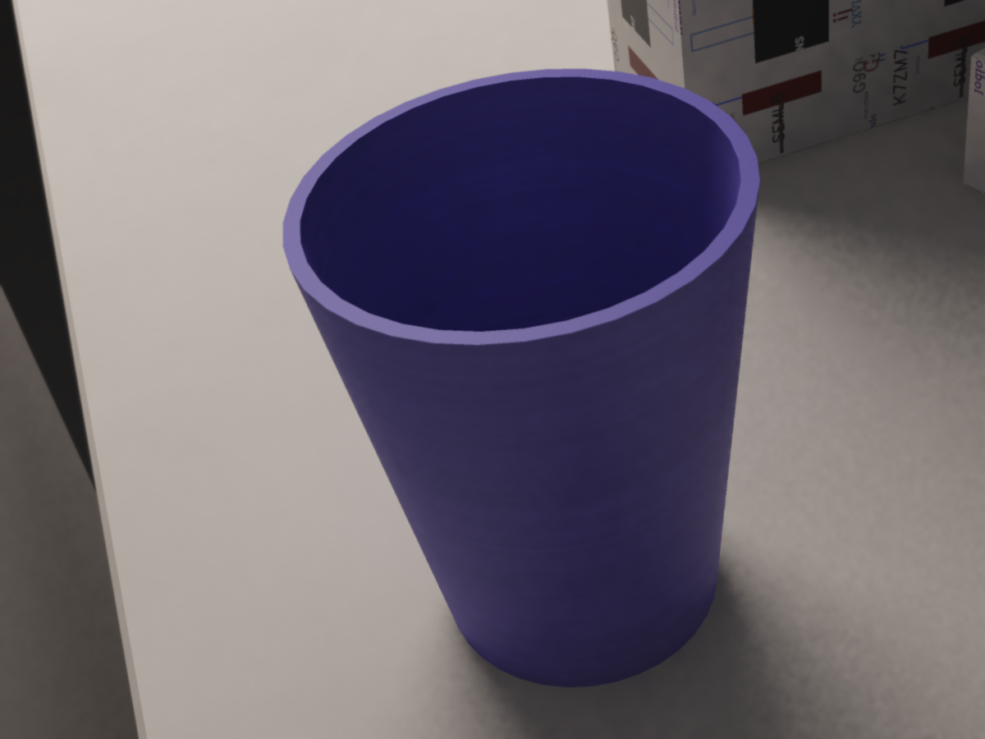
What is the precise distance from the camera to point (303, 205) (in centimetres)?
25.3

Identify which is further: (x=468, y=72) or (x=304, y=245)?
(x=468, y=72)

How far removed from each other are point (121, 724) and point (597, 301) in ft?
1.759

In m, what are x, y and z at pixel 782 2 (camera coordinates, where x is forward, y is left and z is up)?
(0.386, -0.076, 0.096)

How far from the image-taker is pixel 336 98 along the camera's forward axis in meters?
0.481

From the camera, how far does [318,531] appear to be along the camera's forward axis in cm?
33.1

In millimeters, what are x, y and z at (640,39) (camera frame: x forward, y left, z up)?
(415, -42, 93)

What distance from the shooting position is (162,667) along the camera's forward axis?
308 millimetres

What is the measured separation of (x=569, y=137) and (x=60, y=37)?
1.085ft

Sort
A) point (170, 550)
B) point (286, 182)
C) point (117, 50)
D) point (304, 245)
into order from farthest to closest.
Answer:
point (117, 50), point (286, 182), point (170, 550), point (304, 245)

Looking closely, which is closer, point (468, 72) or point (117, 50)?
point (468, 72)

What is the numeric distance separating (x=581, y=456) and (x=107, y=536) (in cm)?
15.0

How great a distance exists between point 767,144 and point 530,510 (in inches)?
7.85

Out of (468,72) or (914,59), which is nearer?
(914,59)

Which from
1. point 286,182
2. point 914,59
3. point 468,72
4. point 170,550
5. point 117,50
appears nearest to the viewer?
point 170,550

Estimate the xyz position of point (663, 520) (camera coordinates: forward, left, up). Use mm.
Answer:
(257, -30, -26)

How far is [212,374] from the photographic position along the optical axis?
1.247ft

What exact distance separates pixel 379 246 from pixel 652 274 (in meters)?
0.054

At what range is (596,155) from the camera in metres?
0.279

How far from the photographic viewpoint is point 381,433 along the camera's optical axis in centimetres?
25.0

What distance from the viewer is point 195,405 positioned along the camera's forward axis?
1.220ft

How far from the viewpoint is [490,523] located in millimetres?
251

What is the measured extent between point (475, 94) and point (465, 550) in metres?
0.085
